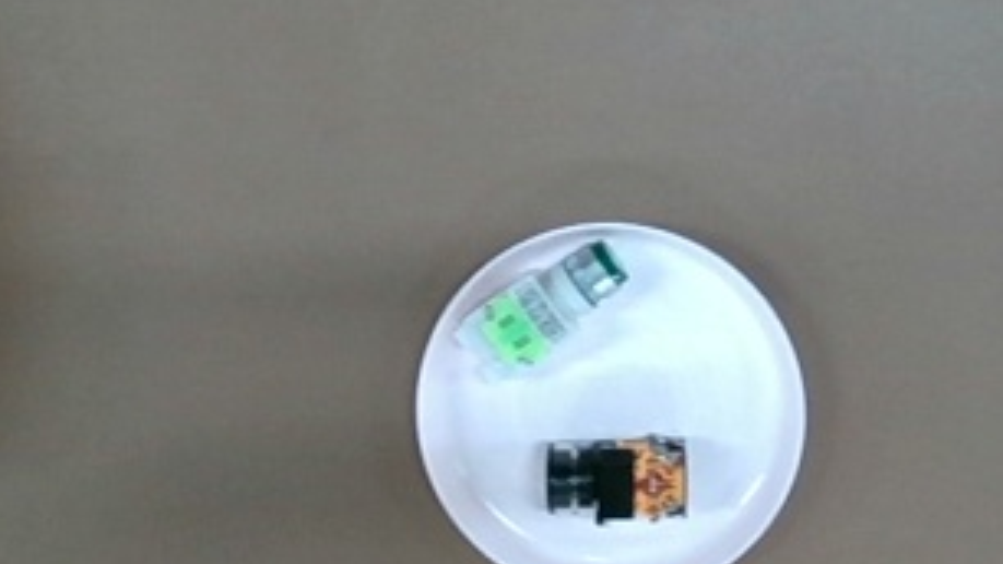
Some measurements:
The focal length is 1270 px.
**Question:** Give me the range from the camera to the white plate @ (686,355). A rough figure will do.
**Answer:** 609 millimeters

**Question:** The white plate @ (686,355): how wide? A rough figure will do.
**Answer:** 184 millimeters

